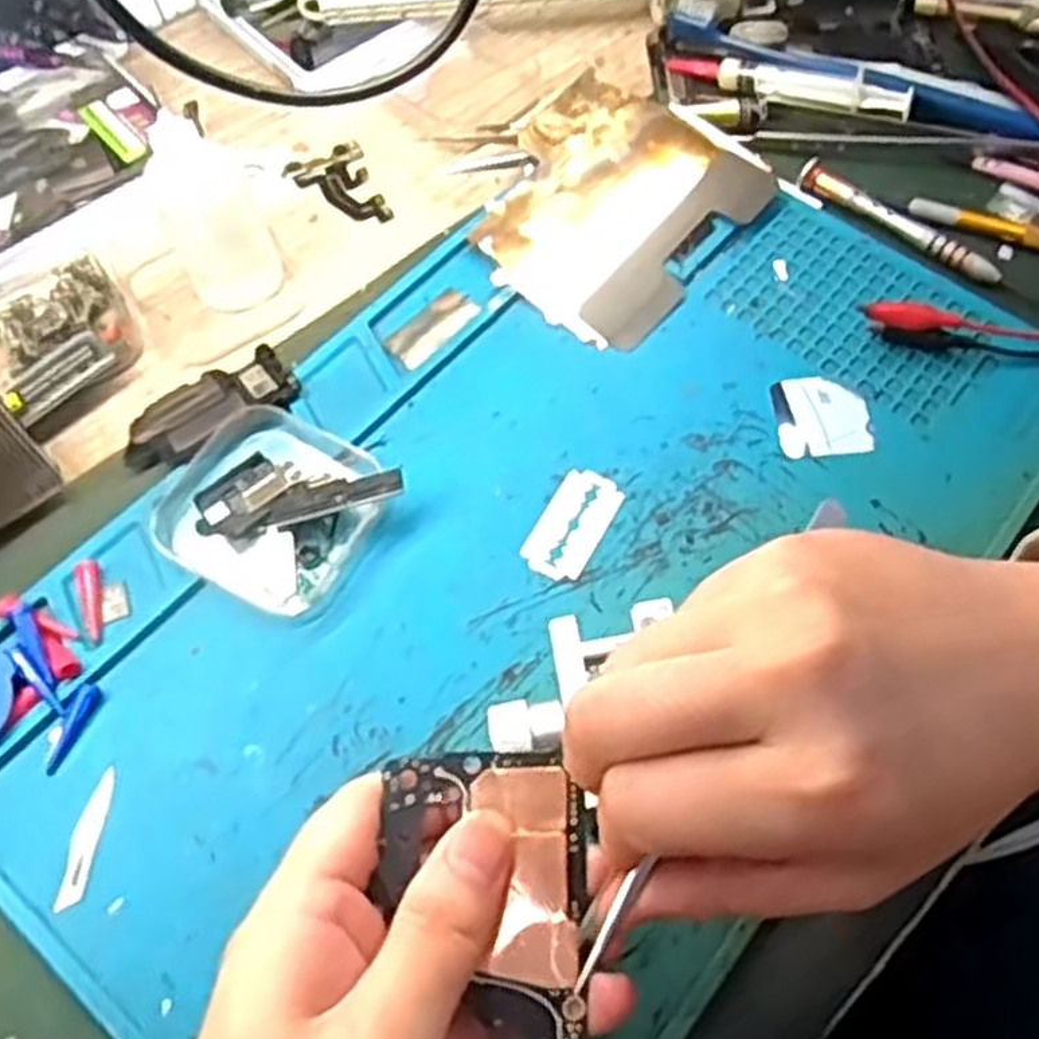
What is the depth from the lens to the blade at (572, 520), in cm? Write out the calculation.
Edges: (605, 476), (544, 579)
Actual size across the line of sight ≈ 4.2 cm
Size in pixels = √((605 − 544)² + (579 − 476)²) = 120 px
Focal length ≈ 1020 px
Distance from the camera = focal length × actual size ÷ size in pixels = 1020 × 4.2 ÷ 120 = 35.7 cm
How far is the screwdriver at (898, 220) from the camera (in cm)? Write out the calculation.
Edges: (800, 170), (1000, 285)
Actual size across the line of sight ≈ 9.7 cm
Size in pixels = √((1000 − 800)² + (285 − 170)²) = 231 px
Distance from the camera = focal length × actual size ÷ size in pixels = 1020 × 9.7 ÷ 231 = 42.8 cm
